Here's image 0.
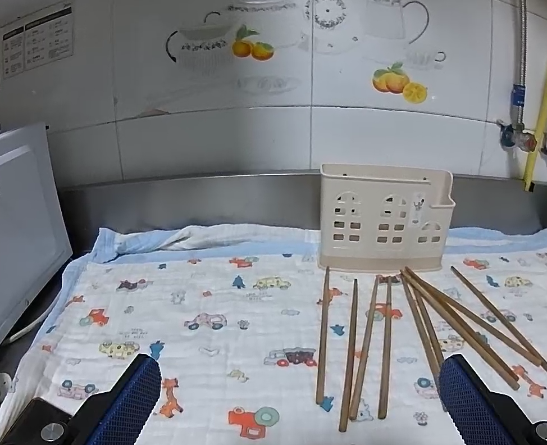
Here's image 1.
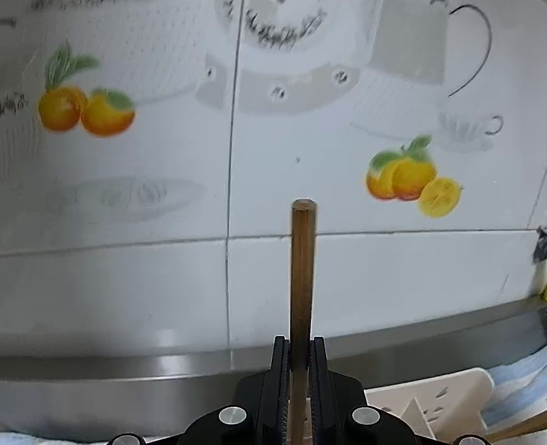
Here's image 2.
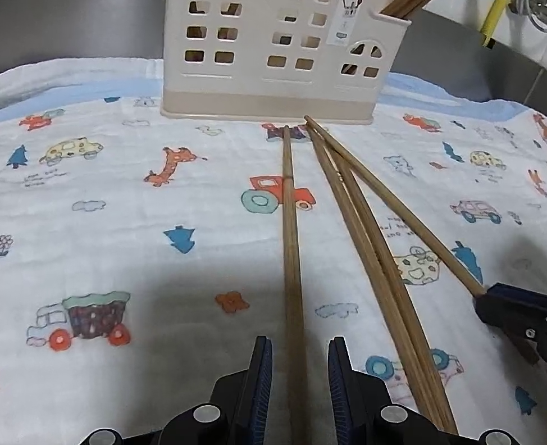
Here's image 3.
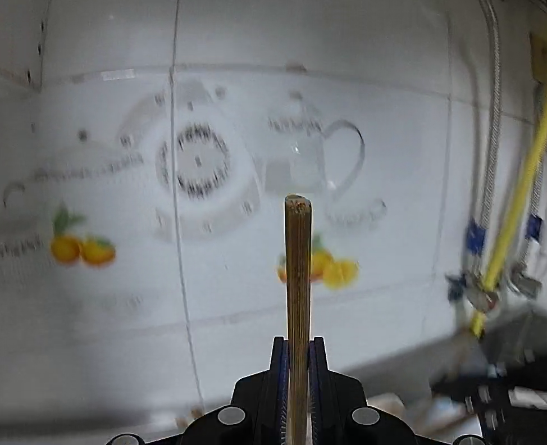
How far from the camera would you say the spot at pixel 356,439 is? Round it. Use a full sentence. The distance between the lens and the spot at pixel 356,439 is 7 centimetres.
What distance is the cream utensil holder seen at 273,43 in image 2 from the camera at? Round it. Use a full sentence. In camera coordinates, the cream utensil holder seen at 273,43 in image 2 has a depth of 23 centimetres.
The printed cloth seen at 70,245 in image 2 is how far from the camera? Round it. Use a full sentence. The range from the camera to the printed cloth seen at 70,245 in image 2 is 16 centimetres.
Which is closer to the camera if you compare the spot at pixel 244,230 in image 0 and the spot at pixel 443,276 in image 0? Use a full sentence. Comparing how far the spot at pixel 244,230 in image 0 and the spot at pixel 443,276 in image 0 are from the camera, the nearer is the spot at pixel 443,276 in image 0.
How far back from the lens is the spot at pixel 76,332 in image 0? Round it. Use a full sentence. The depth of the spot at pixel 76,332 in image 0 is 37 centimetres.
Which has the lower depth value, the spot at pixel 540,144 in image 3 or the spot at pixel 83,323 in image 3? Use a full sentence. Weighing the spot at pixel 540,144 in image 3 against the spot at pixel 83,323 in image 3 for camera distance, the nearer is the spot at pixel 83,323 in image 3.
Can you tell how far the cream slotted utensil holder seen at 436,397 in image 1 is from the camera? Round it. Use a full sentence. From where the picture was taken, the cream slotted utensil holder seen at 436,397 in image 1 is about 24 centimetres away.
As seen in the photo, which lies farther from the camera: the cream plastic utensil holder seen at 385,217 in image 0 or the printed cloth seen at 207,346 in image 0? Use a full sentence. Given the cream plastic utensil holder seen at 385,217 in image 0 and the printed cloth seen at 207,346 in image 0, the farther one from the lens is the cream plastic utensil holder.
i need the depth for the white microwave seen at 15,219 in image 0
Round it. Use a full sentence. The image puts the white microwave seen at 15,219 in image 0 at a depth of 39 centimetres.
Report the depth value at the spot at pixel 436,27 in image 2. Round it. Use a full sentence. The image puts the spot at pixel 436,27 in image 2 at a depth of 37 centimetres.
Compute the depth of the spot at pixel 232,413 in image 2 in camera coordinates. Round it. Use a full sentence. The spot at pixel 232,413 in image 2 has a depth from the camera of 8 centimetres.
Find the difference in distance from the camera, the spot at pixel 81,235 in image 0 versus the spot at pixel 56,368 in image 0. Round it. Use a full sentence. The range offset of the spot at pixel 81,235 in image 0 beyond the spot at pixel 56,368 in image 0 is 27 centimetres.
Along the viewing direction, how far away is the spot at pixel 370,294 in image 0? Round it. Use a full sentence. The camera is separated from the spot at pixel 370,294 in image 0 by 44 centimetres.
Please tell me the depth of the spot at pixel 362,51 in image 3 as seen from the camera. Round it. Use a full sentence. Judging by eye, the spot at pixel 362,51 in image 3 is 33 centimetres from the camera.
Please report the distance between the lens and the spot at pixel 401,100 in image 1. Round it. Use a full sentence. Along the camera's viewing axis, the spot at pixel 401,100 in image 1 is 23 centimetres out.
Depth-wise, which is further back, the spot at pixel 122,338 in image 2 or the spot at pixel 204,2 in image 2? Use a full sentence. Comparing the spot at pixel 122,338 in image 2 with the spot at pixel 204,2 in image 2, the object at greater depth is the spot at pixel 204,2 in image 2.
